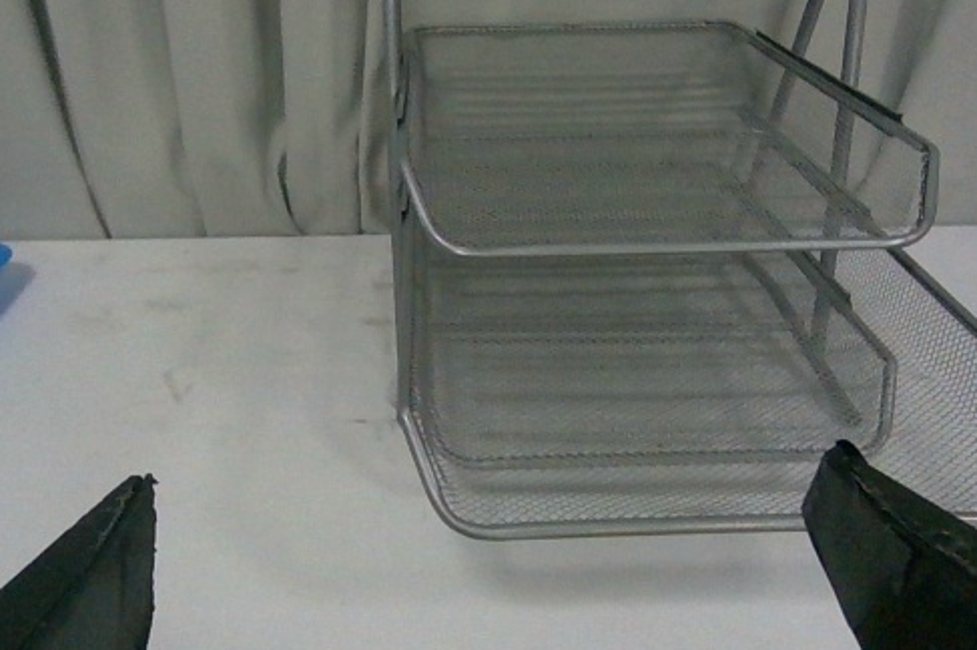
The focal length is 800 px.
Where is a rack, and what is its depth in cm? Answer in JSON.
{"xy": [659, 295], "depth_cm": 62.9}
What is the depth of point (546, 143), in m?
0.67
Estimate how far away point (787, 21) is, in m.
0.61
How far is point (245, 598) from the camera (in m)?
0.40
